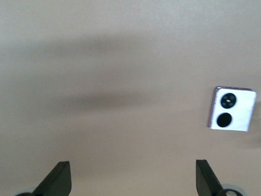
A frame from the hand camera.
The distance between the lens and the phone at (232, 109) is 0.392 m.
The camera sees the spot at pixel (87, 124) at a depth of 0.431 m.
The phone at (232, 109) and the spot at pixel (44, 133) sit about 0.373 m from each other.
The real-world distance between the spot at pixel (83, 169) and the spot at pixel (132, 38) is approximately 0.294 m.
In this image, the spot at pixel (95, 195) is behind the spot at pixel (93, 9) by roughly 0.133 m.
